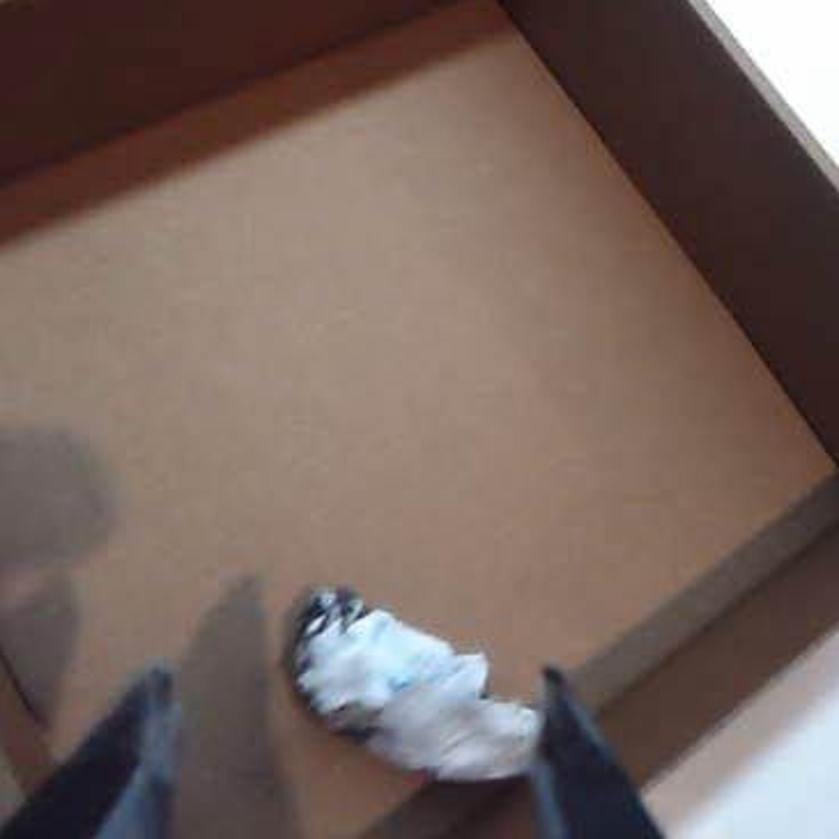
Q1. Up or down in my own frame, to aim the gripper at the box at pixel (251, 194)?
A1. down

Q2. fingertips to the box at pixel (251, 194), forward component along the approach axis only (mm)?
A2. 182

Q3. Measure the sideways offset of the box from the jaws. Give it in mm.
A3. 46 to the left

